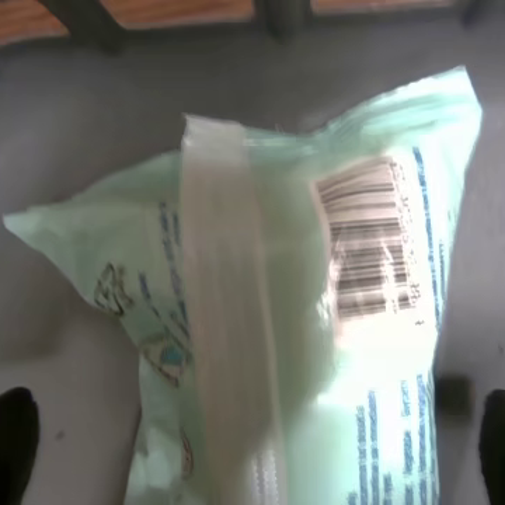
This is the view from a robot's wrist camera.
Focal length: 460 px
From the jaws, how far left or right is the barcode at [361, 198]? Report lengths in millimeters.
17 mm right
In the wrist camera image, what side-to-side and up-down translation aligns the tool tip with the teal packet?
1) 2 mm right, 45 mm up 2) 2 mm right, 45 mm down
1
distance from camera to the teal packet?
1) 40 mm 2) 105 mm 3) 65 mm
3
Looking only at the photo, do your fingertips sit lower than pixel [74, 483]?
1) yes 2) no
2
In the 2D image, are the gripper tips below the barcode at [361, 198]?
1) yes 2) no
1
